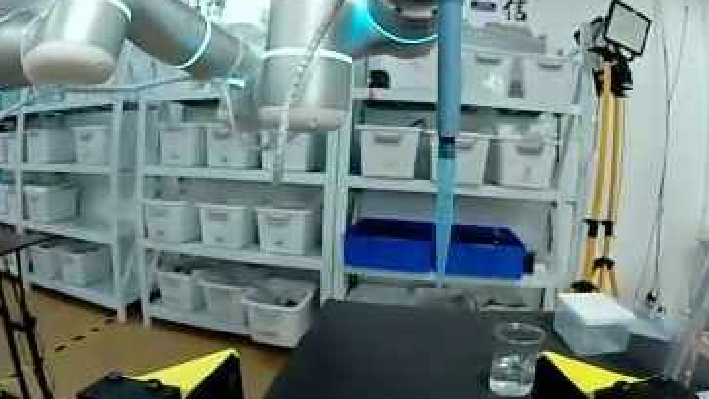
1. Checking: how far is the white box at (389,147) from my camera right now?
The camera sees the white box at (389,147) at a depth of 1849 mm.
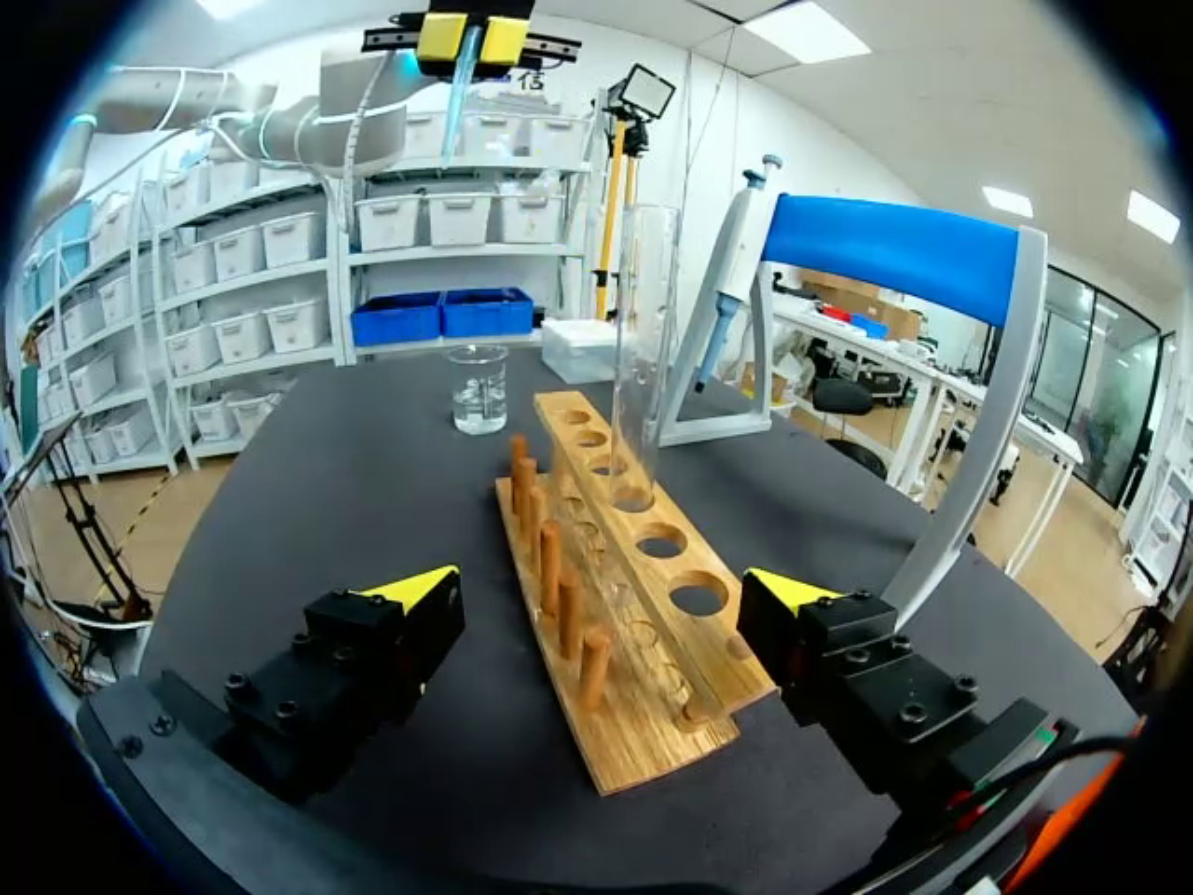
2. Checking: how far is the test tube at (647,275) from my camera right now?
The camera sees the test tube at (647,275) at a depth of 132 mm.
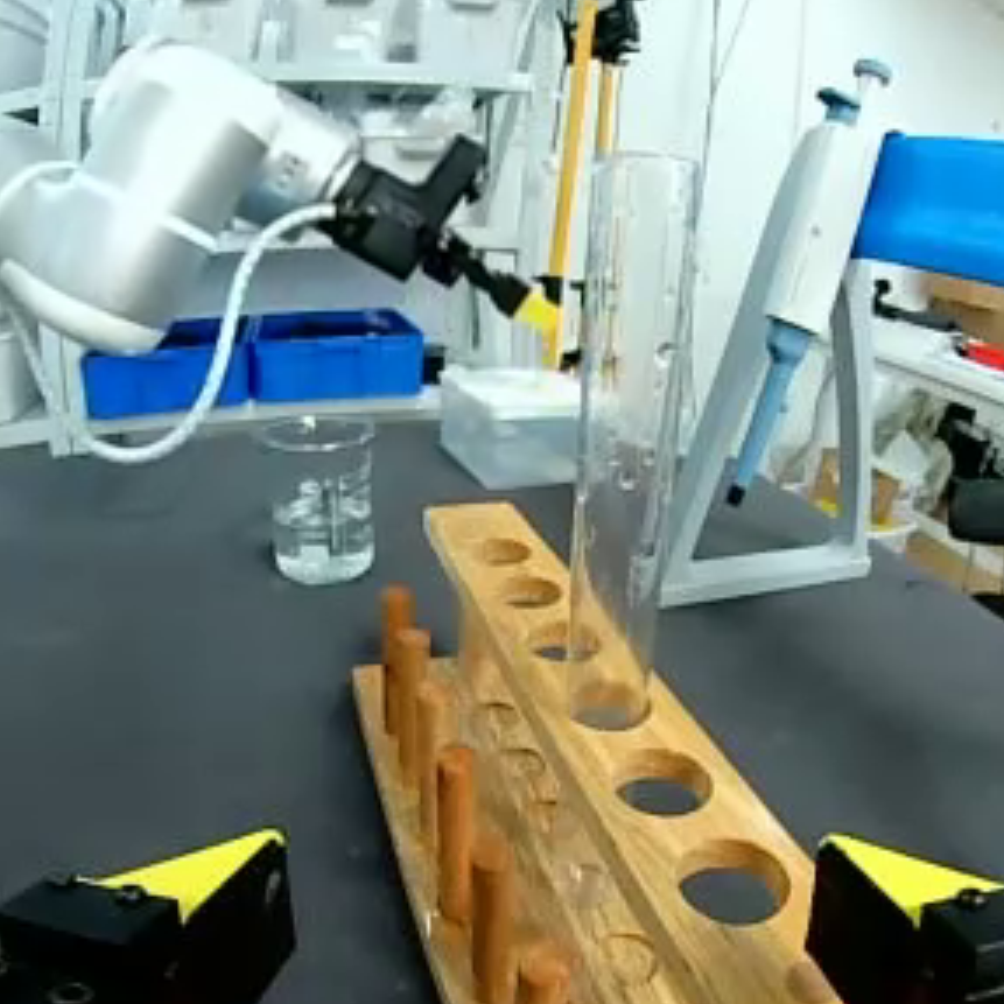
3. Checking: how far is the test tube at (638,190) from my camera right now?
The camera sees the test tube at (638,190) at a depth of 122 mm.
